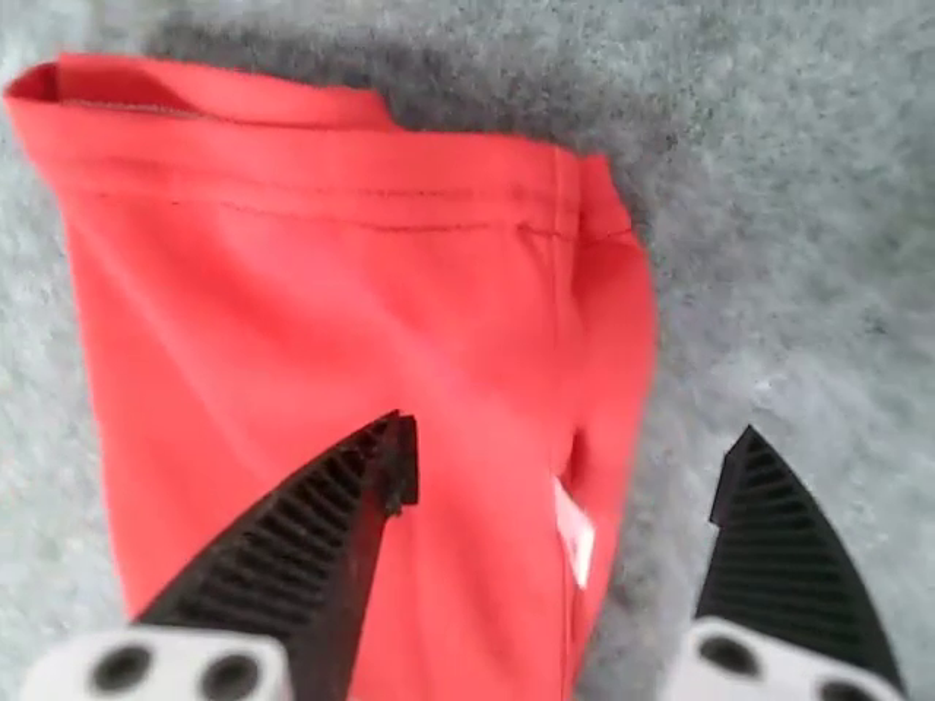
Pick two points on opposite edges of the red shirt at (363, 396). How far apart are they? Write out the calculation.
Actual size ≈ 15.0 cm
Opposite edges: (84, 351), (635, 440)
Apparent size = √((635 − 84)² + (440 − 351)²) = 558 px
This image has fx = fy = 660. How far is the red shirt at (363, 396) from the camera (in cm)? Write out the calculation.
Distance from the camera = focal length × actual size ÷ apparent size = 660 × 15.0 ÷ 558 = 17.7 cm
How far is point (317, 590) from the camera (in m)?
0.090
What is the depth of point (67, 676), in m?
0.070
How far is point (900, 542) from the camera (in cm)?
15.6
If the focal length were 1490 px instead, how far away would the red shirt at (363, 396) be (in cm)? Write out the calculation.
Distance from the camera = focal length × actual size ÷ apparent size = 1490 × 15.0 ÷ 558 = 40.1 cm
